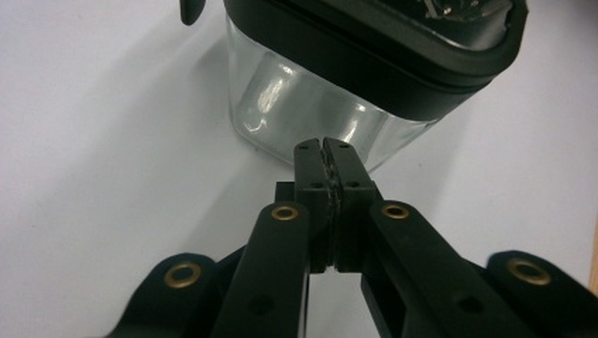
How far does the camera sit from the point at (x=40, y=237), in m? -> Estimated at 0.112 m.
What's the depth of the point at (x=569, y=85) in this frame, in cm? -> It's about 20.0 cm away.
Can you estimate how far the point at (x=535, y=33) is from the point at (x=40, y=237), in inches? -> Around 12.0 in.
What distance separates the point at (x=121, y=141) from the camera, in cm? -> About 13.0 cm.
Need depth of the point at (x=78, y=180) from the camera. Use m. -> Approximately 0.121 m.
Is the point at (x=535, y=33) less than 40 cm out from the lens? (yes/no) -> Yes
